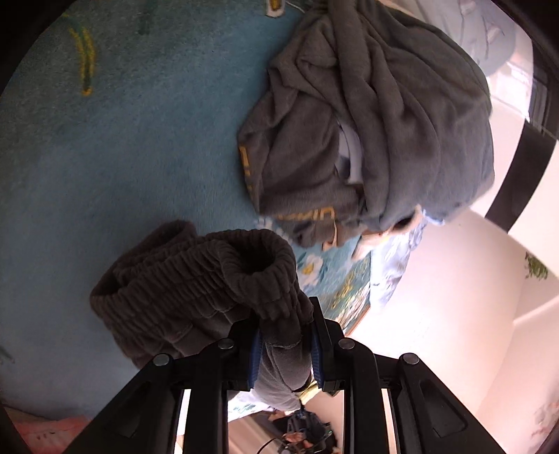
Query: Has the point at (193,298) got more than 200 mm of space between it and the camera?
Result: No.
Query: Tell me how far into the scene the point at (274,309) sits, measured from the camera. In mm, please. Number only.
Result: 88
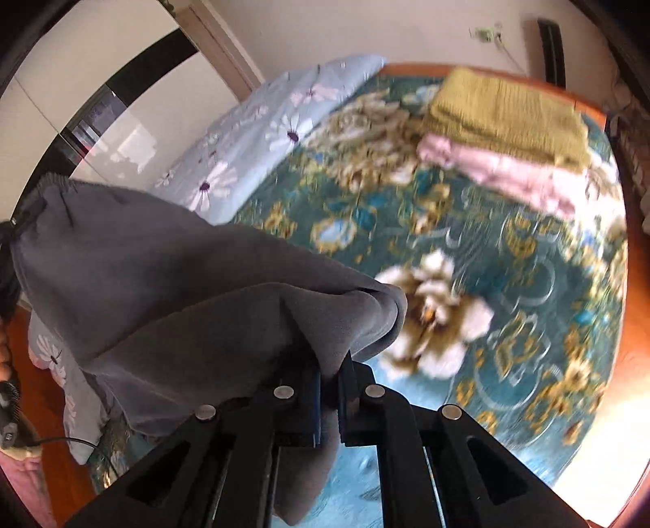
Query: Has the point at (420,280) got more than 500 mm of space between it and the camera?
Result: No.
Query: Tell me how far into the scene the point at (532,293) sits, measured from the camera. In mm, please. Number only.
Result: 224
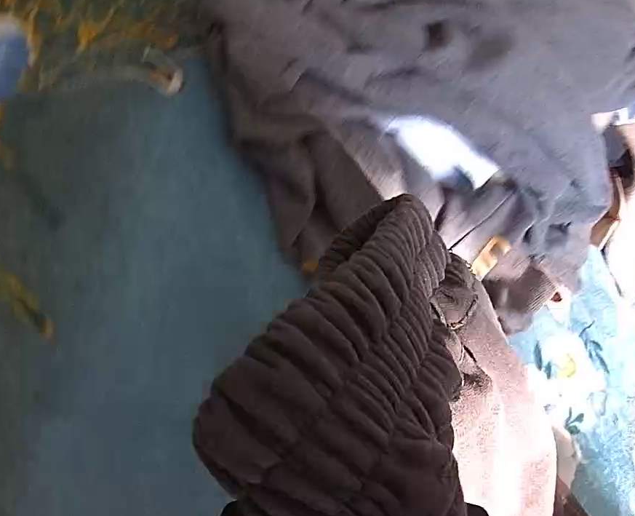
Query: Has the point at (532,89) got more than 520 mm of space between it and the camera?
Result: No.
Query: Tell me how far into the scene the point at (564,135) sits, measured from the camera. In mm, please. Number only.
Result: 258
